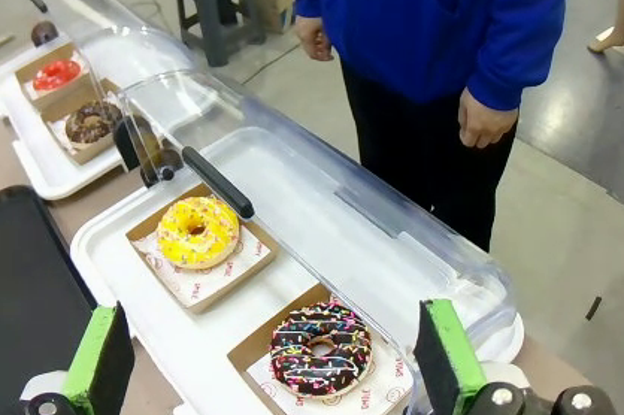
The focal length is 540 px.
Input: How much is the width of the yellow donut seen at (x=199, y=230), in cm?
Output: Looks like 9.5 centimeters.
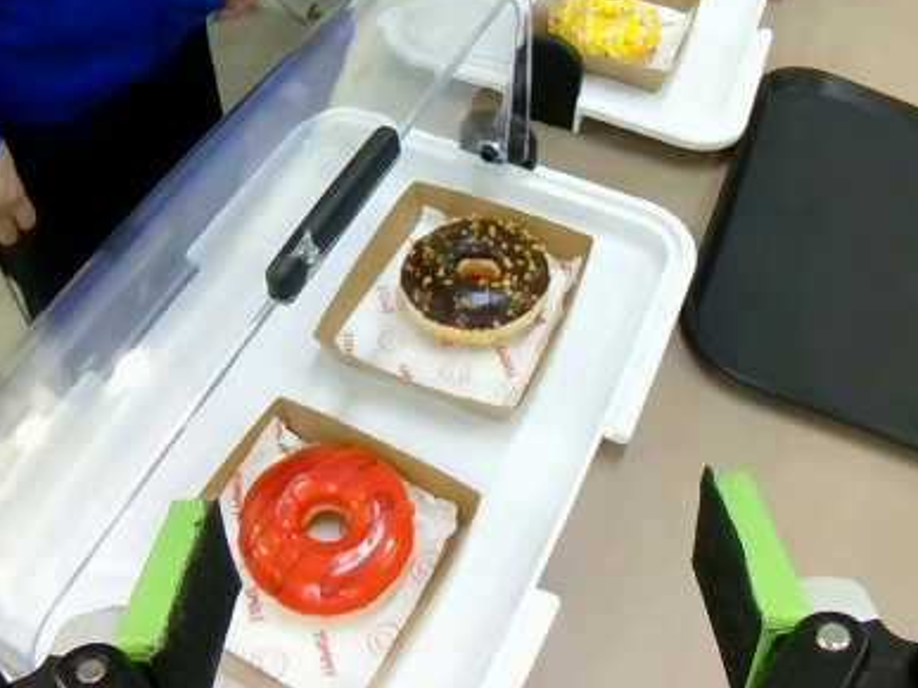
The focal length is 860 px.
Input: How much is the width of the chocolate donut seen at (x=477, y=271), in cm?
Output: Looks like 9.1 centimeters.
